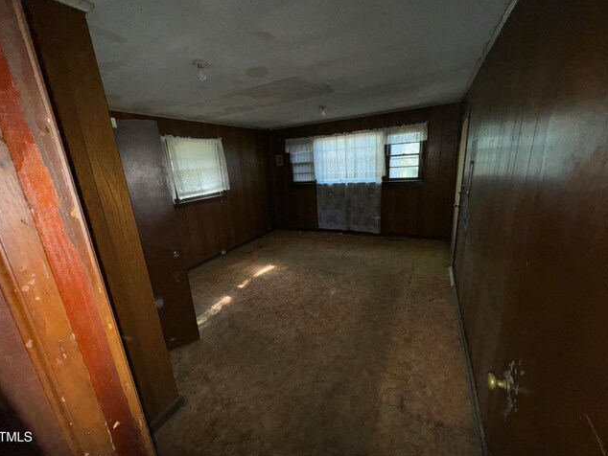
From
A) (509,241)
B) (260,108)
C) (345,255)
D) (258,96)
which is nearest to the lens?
(509,241)

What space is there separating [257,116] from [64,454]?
3977 mm

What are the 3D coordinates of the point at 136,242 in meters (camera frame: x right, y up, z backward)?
(-0.90, -0.08, -1.29)

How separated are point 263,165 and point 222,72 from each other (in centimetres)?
330

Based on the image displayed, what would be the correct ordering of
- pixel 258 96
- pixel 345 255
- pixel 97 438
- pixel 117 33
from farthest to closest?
pixel 345 255 → pixel 258 96 → pixel 117 33 → pixel 97 438

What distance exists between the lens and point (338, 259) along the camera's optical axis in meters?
3.77

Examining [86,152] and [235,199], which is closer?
[86,152]

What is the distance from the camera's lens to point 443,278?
296 centimetres

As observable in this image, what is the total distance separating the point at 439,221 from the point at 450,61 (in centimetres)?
273

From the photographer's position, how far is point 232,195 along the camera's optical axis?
453 centimetres

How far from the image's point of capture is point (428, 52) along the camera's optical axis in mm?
1811

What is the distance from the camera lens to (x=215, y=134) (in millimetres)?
4096

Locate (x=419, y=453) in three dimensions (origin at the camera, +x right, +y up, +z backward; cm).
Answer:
(60, -117, -124)

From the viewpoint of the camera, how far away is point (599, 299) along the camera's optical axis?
46 cm

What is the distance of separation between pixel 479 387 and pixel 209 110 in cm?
382

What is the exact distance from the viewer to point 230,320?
7.96ft

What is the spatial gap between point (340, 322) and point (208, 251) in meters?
2.75

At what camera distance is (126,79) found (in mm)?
1966

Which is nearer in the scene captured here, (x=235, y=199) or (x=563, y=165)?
(x=563, y=165)

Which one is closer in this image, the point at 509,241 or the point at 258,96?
the point at 509,241

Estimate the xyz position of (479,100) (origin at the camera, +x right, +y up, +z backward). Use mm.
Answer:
(1491, 1092, -2048)

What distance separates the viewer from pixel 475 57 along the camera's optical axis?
192 centimetres

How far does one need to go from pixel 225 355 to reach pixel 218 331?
343mm
